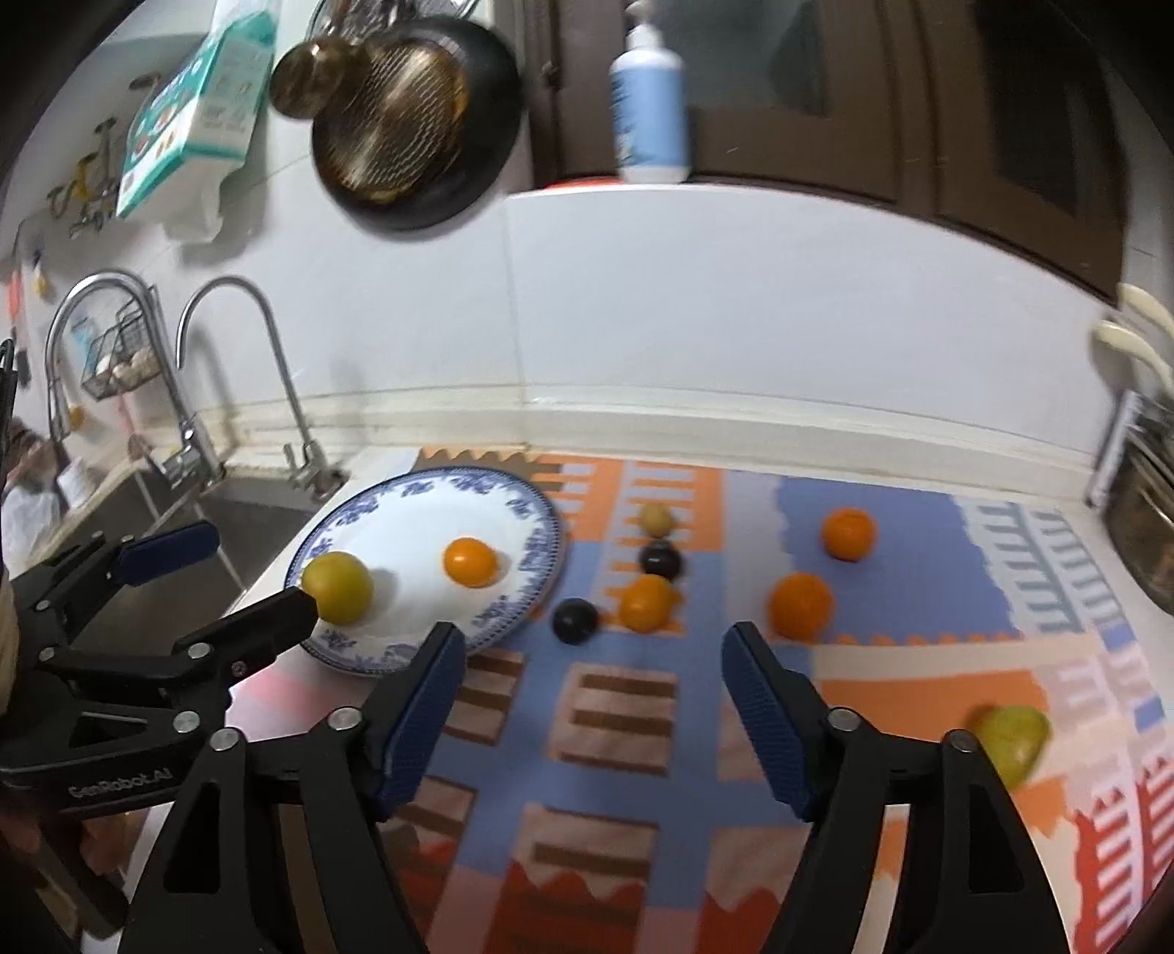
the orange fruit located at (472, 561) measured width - 39 mm
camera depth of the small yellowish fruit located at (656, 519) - 319 mm
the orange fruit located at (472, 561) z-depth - 283 mm
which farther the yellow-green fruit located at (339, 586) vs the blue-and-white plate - the blue-and-white plate
